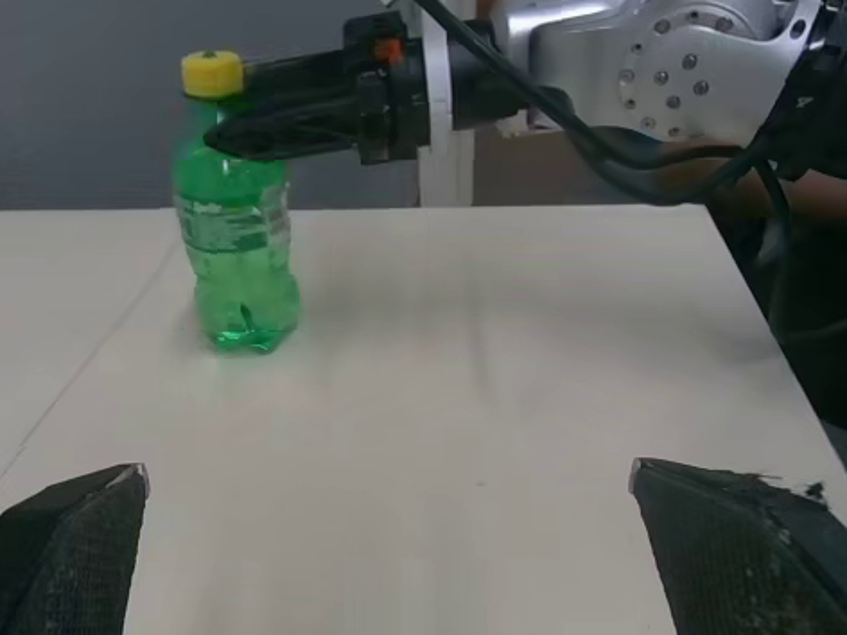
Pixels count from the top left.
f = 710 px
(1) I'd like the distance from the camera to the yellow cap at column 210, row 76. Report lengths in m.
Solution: about 0.329 metres
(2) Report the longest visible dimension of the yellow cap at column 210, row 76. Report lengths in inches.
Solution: about 1.1 inches
